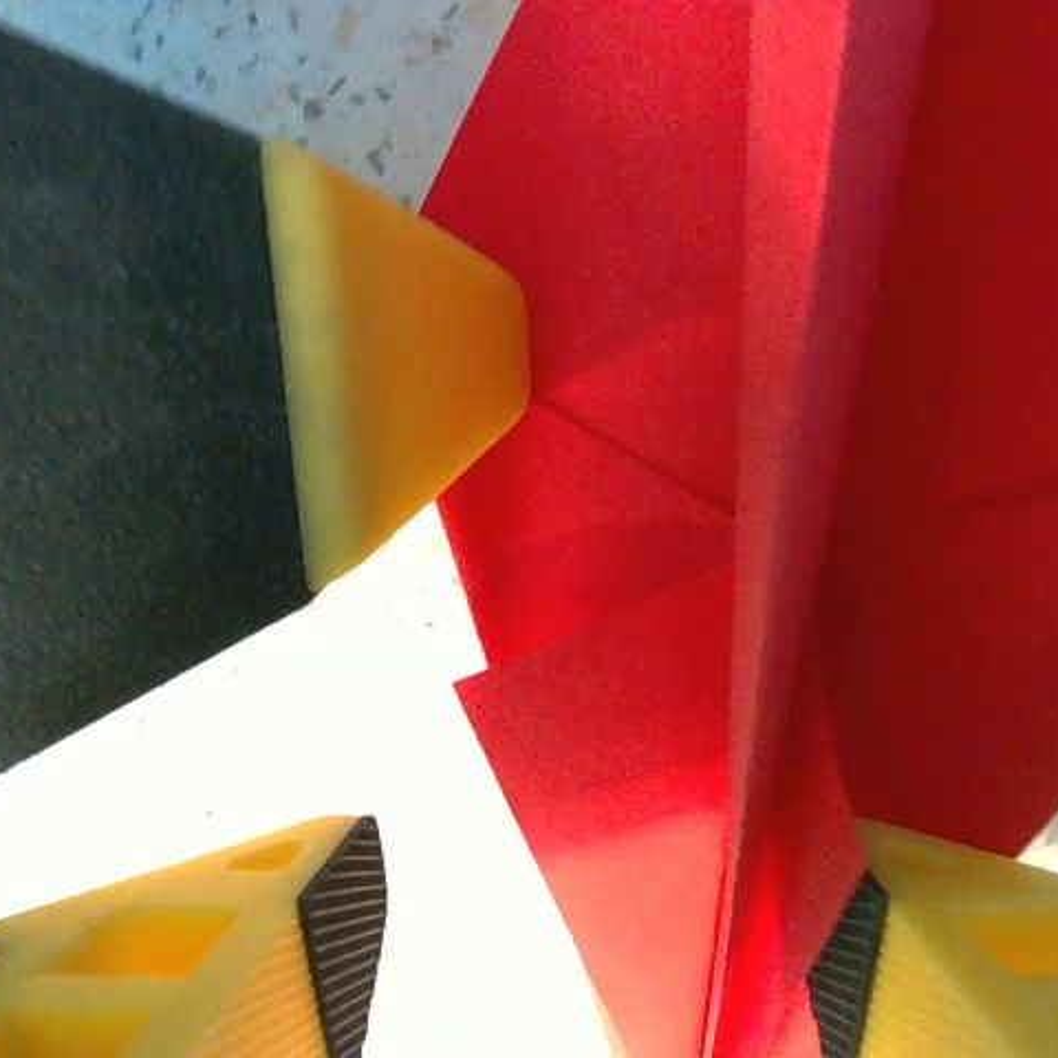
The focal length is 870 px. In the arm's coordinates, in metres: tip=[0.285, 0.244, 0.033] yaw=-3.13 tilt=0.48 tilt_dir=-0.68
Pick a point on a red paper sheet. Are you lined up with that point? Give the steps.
Red paper sheet: pixel (981, 472)
Where the gripper would land: (635, 795)
Error right in the image ≈ 0.037 m
Error up in the image ≈ 0.041 m
Image right, in the arm's axes = (cos(yaw), sin(yaw)) = (cos(-3.13), sin(-3.13)) = (-1.000, -0.012)
Image up, in the arm's axes = (-sin(yaw), cos(yaw)) = (0.012, -1.000)
Move = error right × image right + error up × image up = 0.037 × (-1.000, -0.012) + 0.041 × (0.012, -1.000) = (-0.037, -0.041) m
Target = tip + move = (0.285, 0.244) + (-0.037, -0.041) = (0.248, 0.203) m
Distance to move = √((-0.037)² + (-0.041)²) = 0.055 m
Lined up (within 0.02 m)? 0.055 ≥ 0.02, so no
